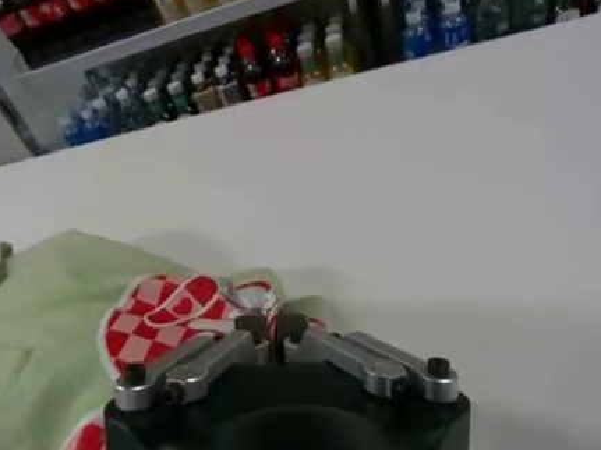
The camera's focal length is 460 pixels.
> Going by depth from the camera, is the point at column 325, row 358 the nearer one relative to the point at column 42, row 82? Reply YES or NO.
YES.
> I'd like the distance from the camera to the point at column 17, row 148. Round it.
Roughly 208cm.
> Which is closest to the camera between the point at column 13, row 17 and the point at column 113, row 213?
The point at column 113, row 213.
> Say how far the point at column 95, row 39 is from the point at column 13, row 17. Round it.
Roughly 21cm.
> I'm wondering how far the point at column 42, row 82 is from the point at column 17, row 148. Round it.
Roughly 109cm.
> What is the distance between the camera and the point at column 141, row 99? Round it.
Roughly 125cm.
